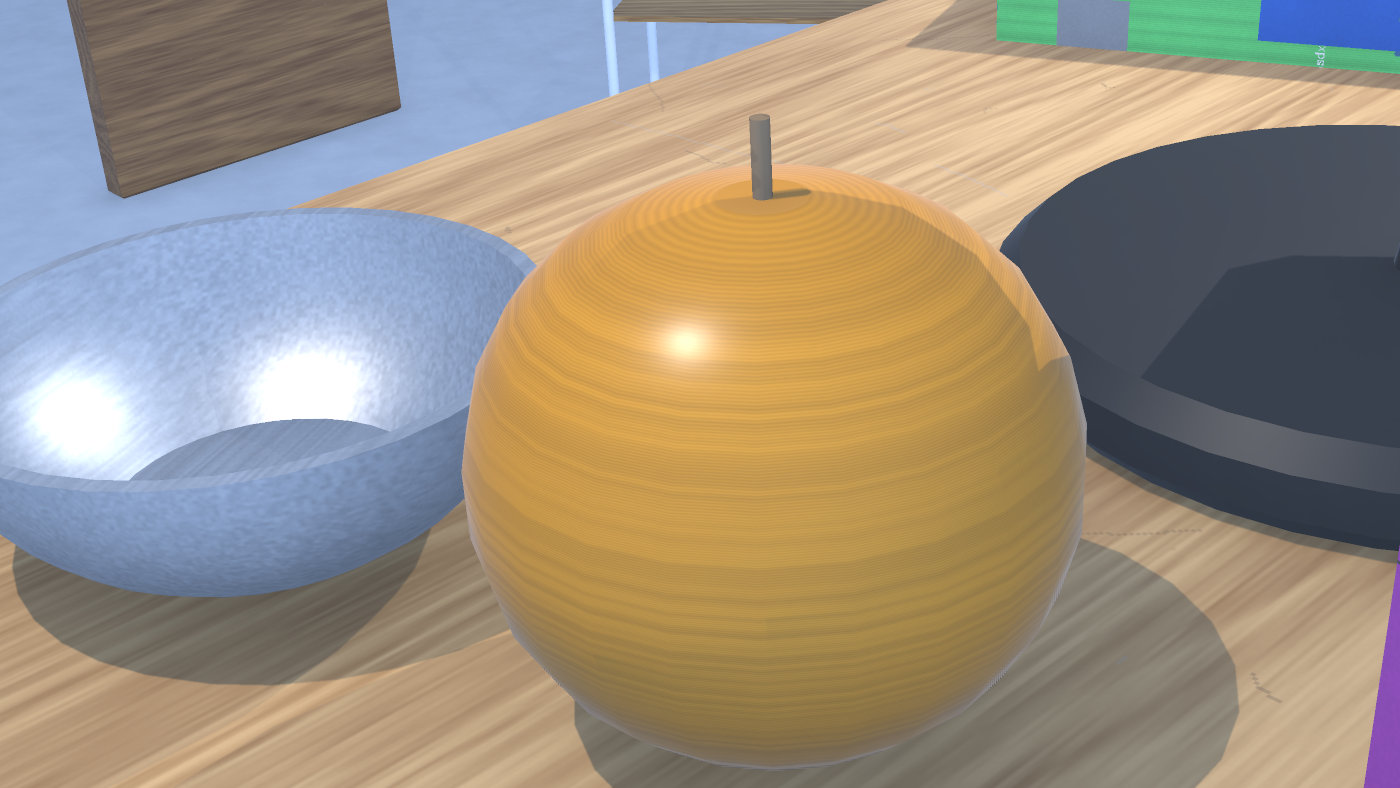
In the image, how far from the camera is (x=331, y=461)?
254mm

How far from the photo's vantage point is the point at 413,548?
299 mm

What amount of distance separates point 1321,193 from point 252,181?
1.94 meters

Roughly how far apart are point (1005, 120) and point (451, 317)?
187mm

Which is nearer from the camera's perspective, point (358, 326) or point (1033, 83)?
point (358, 326)

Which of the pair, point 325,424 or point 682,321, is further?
point 325,424

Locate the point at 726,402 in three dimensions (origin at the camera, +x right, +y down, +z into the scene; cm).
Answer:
(0.3, 0.1, 20.4)

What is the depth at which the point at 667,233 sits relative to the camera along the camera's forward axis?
221 mm

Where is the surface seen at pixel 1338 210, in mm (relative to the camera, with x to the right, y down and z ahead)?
(123, -35, 355)

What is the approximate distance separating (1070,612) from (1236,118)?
220 millimetres

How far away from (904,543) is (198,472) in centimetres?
15.5

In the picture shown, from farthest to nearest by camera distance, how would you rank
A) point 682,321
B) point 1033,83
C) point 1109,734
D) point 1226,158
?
point 1033,83 → point 1226,158 → point 1109,734 → point 682,321

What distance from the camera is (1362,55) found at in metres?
0.48

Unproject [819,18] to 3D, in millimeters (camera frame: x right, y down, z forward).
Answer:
(114, -359, 1761)

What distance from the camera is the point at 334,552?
0.27 metres

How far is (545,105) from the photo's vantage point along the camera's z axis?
7.753ft

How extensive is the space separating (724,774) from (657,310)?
0.07 meters

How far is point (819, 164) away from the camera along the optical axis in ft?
1.44

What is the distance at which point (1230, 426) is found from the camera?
0.940ft

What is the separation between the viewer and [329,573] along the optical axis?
27.6cm

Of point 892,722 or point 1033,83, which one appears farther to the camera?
point 1033,83

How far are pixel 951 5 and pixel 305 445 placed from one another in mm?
297

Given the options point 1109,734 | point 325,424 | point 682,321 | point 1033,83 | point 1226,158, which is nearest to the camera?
point 682,321
